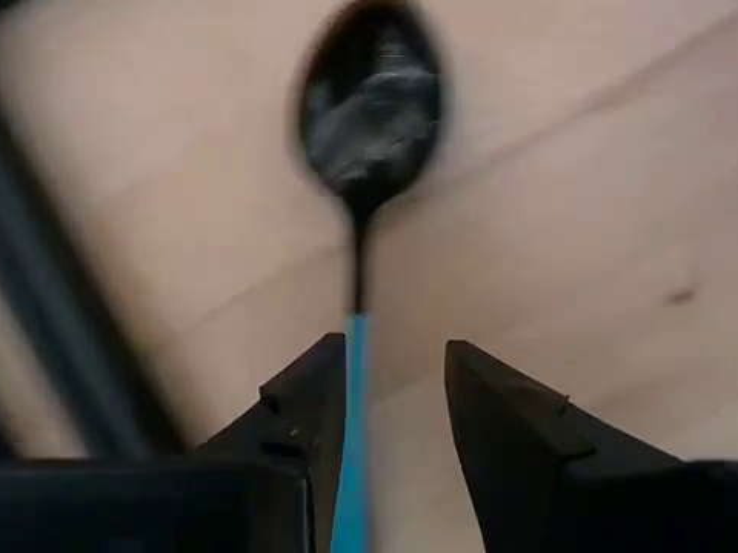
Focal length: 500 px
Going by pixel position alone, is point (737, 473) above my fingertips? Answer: No.
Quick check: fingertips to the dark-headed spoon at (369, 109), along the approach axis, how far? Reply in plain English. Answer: 41mm or so.
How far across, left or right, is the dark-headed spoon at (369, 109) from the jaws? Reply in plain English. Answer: From here, 8mm left.
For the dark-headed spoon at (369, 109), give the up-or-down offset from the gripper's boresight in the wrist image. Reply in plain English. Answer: Roughly 53mm up.
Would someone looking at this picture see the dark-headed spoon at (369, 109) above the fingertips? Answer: Yes.
